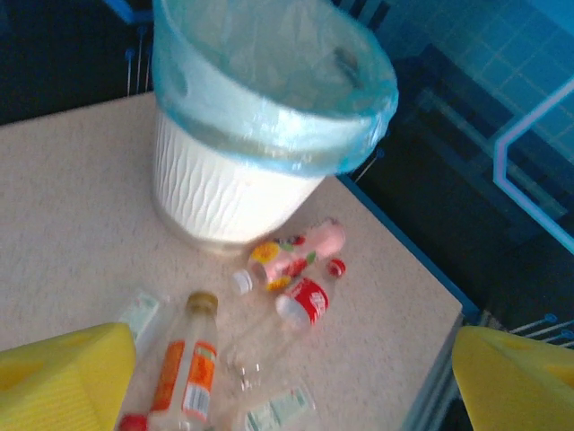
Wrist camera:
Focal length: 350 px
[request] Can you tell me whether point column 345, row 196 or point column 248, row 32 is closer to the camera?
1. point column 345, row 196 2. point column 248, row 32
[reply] 2.
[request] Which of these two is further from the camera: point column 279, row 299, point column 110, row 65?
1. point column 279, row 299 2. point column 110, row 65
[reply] 2.
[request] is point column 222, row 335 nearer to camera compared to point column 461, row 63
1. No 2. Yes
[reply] 2.
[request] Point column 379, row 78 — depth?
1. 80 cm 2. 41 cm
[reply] 2.
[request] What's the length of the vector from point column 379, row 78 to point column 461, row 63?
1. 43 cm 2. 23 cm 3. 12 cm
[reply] 2.
